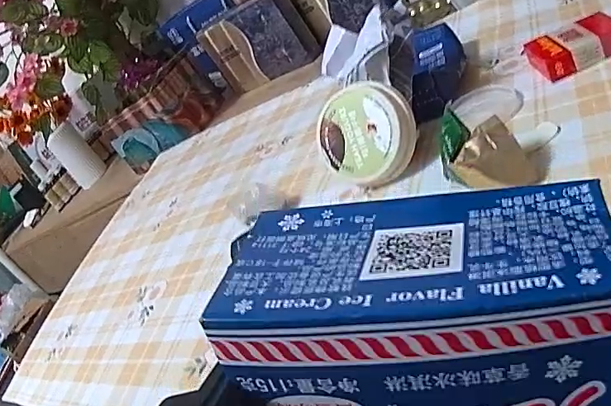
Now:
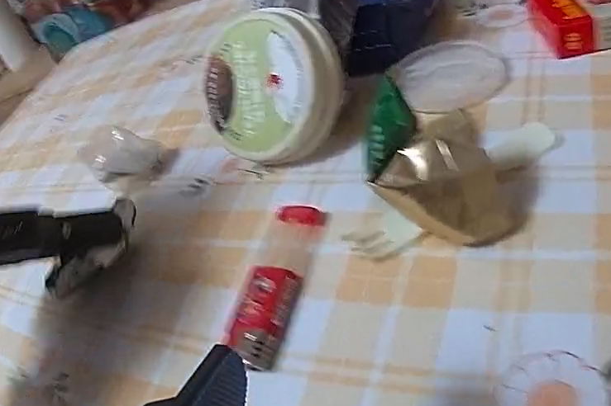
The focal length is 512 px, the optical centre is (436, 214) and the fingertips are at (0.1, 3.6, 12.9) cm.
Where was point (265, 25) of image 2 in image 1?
[359, 93]
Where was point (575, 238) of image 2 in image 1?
[577, 175]
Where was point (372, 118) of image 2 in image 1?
[442, 135]
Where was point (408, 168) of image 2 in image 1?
[471, 153]
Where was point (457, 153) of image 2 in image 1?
[498, 140]
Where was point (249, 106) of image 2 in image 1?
[357, 148]
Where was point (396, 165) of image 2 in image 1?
[463, 152]
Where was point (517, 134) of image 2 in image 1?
[534, 132]
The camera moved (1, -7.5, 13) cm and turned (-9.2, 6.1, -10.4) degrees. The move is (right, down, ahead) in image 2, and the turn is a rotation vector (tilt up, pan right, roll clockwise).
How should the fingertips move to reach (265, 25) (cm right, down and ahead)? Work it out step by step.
Same point in image 1: (359, 93)
Lens distortion: too large to triangulate
Estimated depth ≈ 24.5 cm
Right of the camera ≈ -8.9 cm
Down from the camera ≈ -9.9 cm
Offset = (right, down, depth) - fingertips = (-8.9, -9.9, 24.5) - (0.1, 3.6, 12.9) = (-9.0, -13.5, 11.6) cm
Between the fingers? no
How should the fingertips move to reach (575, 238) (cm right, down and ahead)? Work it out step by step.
Same point in image 1: (577, 175)
Lens distortion: small
Without the rotation = (577, 175) rotated by (9.2, -6.1, 10.4) degrees = (534, 114)
Shift in y = 114 - 238 = -124 px
Pixels from centre = 114 - 214 = -100 px
Depth = (focal length · move down - pixels from centre · move ahead) / shift = (512 · (-7.5) - (-100) · 13) / (-124) = (-3840 - (-1300)) / (-124) = -2540 / (-124) = 20.5 cm
Right of the camera = (x - centre x) · depth / focal length = (575 - 436) · 20.5 / 512 = 5.6 cm
Down from the camera = (y - centre y) · depth / focal length = (238 - 214) · 20.5 / 512 = 1.0 cm
Offset = (right, down, depth) - fingertips = (5.6, 1.0, 20.5) - (0.1, 3.6, 12.9) = (5.5, -2.6, 7.6) cm
Between the fingers? no
